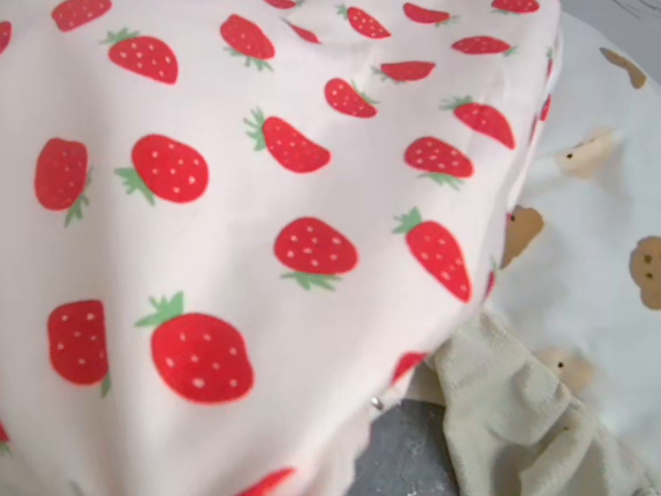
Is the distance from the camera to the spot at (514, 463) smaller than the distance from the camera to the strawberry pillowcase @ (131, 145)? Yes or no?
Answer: No.
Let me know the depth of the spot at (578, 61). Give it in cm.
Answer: About 42.6 centimeters.
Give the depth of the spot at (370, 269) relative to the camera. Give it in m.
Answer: About 0.121 meters.
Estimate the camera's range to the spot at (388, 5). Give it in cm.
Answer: About 24.5 centimeters.
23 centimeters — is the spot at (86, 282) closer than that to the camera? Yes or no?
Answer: Yes.
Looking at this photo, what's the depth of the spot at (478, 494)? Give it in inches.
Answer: About 13.9 inches.
